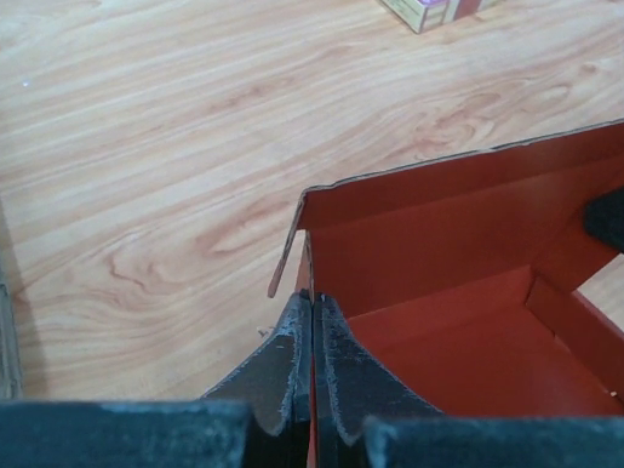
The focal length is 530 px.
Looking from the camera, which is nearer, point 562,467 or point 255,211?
point 562,467

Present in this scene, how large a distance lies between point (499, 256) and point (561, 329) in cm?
4.7

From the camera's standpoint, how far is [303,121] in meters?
0.298

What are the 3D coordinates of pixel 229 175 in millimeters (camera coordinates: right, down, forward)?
(-42, -30, 272)

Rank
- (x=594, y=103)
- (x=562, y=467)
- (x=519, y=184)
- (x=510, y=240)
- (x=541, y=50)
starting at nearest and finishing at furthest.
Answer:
(x=562, y=467) < (x=519, y=184) < (x=510, y=240) < (x=594, y=103) < (x=541, y=50)

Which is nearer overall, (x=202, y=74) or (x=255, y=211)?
(x=255, y=211)

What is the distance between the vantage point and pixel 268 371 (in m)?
0.090

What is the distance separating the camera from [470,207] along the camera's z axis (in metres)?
0.165

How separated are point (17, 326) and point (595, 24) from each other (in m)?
0.418

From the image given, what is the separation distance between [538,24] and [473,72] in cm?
8.4

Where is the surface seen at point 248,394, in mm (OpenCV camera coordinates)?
(-10, 24, 79)

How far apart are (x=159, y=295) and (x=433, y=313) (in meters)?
0.119

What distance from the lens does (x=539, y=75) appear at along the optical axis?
0.343 m

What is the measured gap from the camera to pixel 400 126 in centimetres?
30.4

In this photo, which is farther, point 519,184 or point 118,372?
point 118,372

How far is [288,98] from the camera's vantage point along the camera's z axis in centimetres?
30.7

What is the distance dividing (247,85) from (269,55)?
3.1cm

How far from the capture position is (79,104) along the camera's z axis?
287 mm

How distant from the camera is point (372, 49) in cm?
33.9

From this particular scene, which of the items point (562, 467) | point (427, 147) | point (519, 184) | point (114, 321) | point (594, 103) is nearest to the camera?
point (562, 467)

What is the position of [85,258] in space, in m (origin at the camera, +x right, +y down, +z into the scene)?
(-0.102, 0.011, 0.237)

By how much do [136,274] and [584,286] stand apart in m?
0.215

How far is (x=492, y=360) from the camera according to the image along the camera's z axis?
21.6 centimetres
